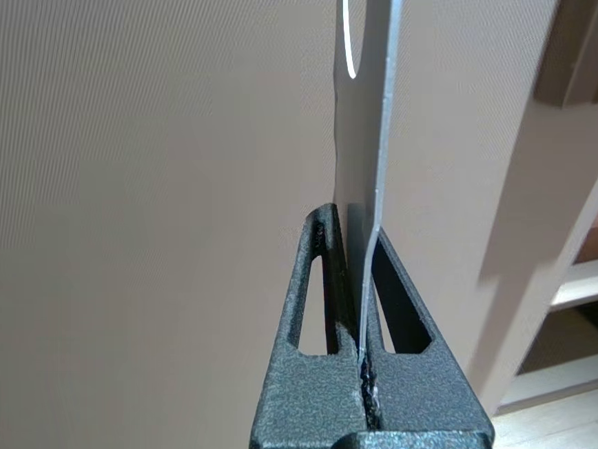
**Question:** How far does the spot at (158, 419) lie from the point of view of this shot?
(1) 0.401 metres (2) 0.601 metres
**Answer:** 1

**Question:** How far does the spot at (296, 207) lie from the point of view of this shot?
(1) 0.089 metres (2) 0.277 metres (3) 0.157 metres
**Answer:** 2

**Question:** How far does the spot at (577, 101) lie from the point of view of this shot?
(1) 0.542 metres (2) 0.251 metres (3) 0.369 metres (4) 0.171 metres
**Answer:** 2

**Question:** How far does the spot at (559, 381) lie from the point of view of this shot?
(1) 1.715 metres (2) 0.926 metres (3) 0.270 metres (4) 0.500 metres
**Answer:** 2

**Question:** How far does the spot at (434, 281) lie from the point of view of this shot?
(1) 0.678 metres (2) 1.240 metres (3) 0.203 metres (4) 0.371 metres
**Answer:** 4

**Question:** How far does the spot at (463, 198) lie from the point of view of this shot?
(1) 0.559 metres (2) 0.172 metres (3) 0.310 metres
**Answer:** 3

